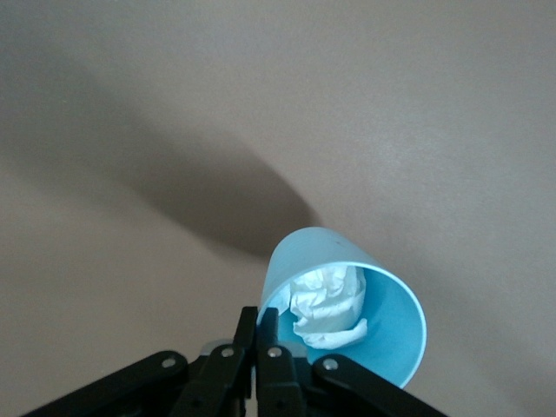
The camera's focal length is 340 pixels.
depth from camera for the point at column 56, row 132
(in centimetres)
21.6 centimetres.
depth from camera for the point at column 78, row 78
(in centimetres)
20.5 centimetres.
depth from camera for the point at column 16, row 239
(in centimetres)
24.1 centimetres.
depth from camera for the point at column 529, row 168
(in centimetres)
23.7 centimetres.
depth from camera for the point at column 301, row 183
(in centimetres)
23.5 centimetres.
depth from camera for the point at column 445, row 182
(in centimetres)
23.8 centimetres.
